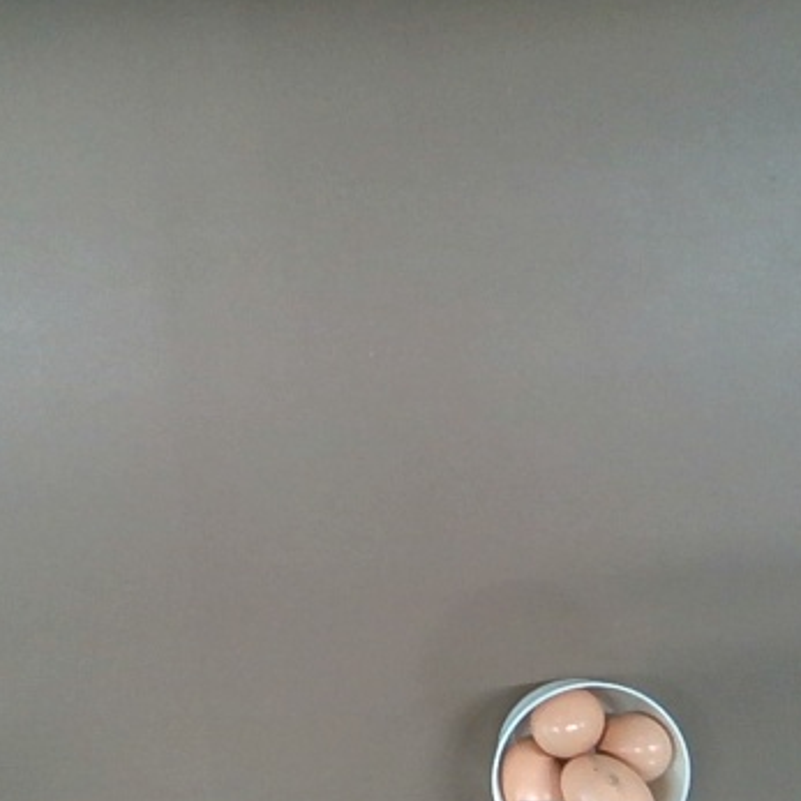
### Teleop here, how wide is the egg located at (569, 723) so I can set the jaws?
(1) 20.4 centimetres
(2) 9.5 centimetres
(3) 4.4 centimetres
(3)

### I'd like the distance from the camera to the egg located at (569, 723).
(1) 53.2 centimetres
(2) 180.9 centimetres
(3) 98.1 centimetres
(1)

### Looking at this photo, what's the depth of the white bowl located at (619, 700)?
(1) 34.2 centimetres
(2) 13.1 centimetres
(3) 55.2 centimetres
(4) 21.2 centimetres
(3)

